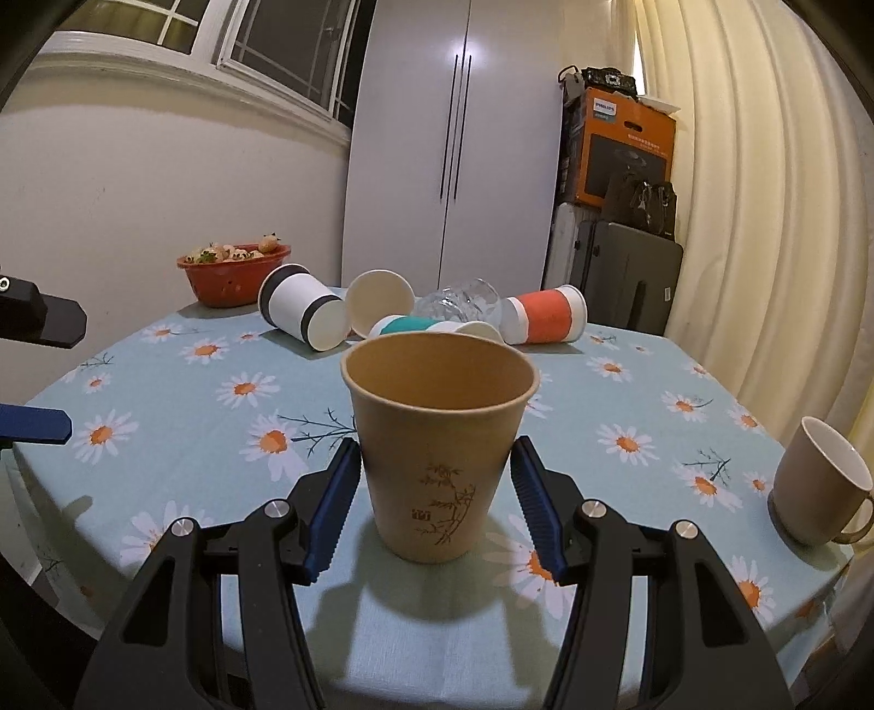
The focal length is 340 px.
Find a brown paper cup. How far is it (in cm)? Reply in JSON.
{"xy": [440, 447], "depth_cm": 9.3}
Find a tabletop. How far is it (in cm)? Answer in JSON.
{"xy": [191, 394], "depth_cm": 22.3}
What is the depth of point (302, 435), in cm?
20.4
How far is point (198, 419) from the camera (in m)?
0.20
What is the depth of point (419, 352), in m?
0.14
